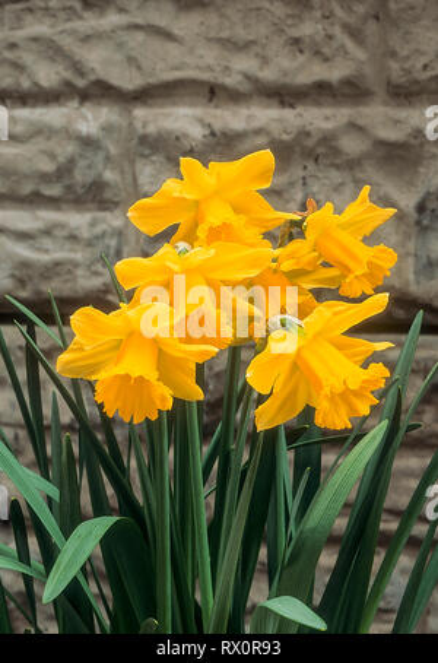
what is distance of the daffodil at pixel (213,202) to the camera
Roughly 58.1 cm.
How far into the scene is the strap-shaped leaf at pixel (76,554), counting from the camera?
I'd say 56.8 cm.
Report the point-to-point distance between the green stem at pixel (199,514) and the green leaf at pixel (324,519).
6.9 cm or so.
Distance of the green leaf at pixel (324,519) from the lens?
Somewhere near 59.8 cm.
